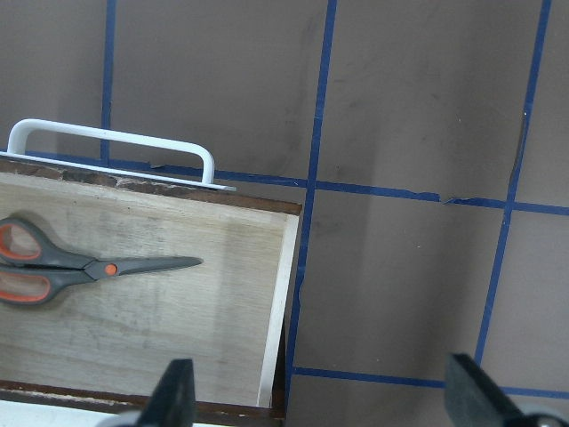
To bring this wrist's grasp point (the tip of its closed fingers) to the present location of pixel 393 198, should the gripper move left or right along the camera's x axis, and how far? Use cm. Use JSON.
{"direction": "right", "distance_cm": 11.3}

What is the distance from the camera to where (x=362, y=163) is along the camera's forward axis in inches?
19.01

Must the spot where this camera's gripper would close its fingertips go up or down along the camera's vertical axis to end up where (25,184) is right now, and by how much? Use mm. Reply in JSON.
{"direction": "up", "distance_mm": 81}

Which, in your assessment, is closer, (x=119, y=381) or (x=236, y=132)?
(x=119, y=381)

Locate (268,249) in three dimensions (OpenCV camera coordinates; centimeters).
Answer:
(-1.8, 3.4, 35.8)

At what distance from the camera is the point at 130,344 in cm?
36.7

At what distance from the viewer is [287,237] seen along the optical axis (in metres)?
0.33

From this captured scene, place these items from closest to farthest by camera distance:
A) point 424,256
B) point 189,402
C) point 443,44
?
point 189,402 → point 443,44 → point 424,256

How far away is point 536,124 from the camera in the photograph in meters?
0.48

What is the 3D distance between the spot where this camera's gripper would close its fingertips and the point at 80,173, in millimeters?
243

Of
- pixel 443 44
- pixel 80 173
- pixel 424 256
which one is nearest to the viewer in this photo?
pixel 80 173

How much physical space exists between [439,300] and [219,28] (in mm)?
414

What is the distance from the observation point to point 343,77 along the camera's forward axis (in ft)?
1.53

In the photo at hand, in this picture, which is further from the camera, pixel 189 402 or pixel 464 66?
pixel 464 66

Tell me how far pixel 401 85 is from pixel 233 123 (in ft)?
0.65

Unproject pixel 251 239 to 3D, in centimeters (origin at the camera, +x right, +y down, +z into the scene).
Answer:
(-3.3, 2.5, 35.9)

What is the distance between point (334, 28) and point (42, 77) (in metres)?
0.34

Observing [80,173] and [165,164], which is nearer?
[80,173]

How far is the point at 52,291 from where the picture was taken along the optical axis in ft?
1.17

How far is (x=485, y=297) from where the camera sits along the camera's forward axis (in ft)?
1.67

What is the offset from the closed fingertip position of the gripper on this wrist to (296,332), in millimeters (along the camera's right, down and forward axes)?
(-2, 92, 357)

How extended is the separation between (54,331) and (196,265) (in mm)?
142

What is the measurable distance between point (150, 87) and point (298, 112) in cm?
17.1

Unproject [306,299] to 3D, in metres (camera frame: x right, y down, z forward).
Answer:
(0.021, 0.110, 0.510)

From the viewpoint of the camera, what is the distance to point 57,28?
1.501 feet

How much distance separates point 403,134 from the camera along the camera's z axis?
1.566ft

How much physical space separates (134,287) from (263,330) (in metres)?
0.12
